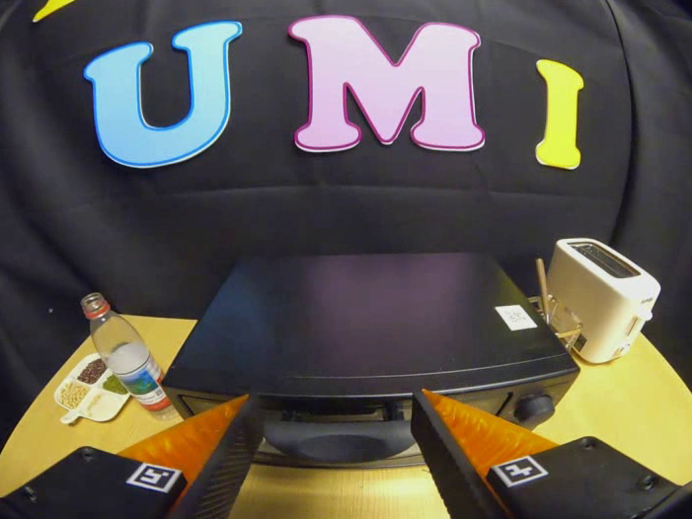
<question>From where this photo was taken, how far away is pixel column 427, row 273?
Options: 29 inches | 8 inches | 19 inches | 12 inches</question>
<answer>12 inches</answer>
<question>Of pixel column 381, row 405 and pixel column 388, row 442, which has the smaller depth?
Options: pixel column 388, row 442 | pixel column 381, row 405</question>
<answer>pixel column 388, row 442</answer>
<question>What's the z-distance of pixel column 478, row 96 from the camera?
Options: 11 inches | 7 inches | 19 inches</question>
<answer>19 inches</answer>
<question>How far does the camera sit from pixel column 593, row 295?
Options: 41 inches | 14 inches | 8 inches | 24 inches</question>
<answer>14 inches</answer>
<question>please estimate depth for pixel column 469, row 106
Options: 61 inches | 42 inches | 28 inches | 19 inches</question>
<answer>19 inches</answer>
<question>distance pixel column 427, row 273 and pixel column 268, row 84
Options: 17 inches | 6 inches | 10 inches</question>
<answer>17 inches</answer>
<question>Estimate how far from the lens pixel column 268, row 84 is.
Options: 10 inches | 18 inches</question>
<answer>18 inches</answer>
